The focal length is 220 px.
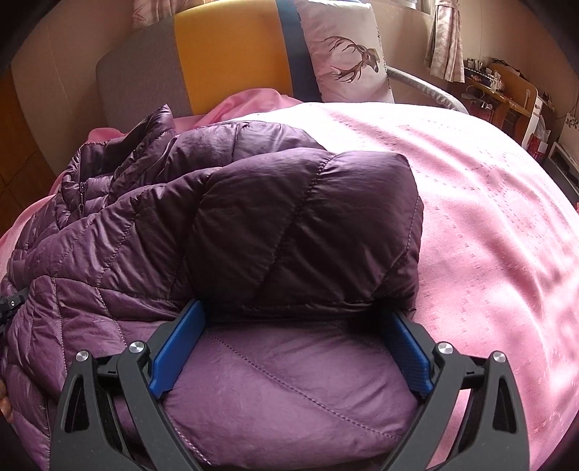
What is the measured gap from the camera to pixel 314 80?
0.665 meters

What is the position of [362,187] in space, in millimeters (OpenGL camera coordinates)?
(30, 23, -86)

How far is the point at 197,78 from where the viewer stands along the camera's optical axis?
1.976 ft

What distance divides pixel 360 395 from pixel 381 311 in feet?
0.143

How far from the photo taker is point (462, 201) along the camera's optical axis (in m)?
0.149

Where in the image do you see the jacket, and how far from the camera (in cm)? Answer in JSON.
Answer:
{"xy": [289, 217], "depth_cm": 9.2}

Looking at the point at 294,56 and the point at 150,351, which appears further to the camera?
the point at 294,56

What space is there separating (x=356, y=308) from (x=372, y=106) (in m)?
0.284

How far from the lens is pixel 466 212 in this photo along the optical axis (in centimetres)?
14.2

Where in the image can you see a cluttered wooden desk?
(507,90)

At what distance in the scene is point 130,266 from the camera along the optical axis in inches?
4.09

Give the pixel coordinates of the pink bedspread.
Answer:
(488,217)

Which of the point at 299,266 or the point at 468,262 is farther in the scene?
the point at 468,262

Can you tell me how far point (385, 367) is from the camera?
0.081m

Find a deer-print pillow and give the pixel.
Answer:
(347, 54)

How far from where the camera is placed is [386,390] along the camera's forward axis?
6.9 cm

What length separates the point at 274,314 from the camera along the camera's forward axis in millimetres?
97

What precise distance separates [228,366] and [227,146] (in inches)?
5.27

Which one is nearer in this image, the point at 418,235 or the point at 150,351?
the point at 150,351

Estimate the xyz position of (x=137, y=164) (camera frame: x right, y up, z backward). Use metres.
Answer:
(-0.126, 0.065, -0.145)

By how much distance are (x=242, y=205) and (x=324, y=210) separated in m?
0.035
